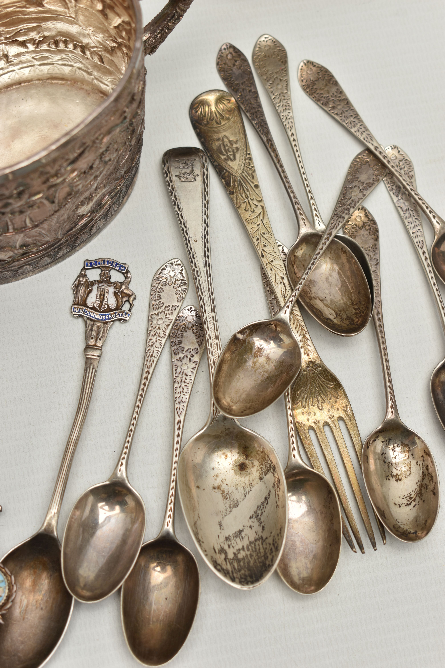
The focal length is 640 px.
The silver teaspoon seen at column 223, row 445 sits twenty centimetres from the camera.
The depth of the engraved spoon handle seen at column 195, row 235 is twenty-one centimetres.
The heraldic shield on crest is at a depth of twenty-one centimetres.
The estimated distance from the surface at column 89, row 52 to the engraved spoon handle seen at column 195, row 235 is seven centimetres.
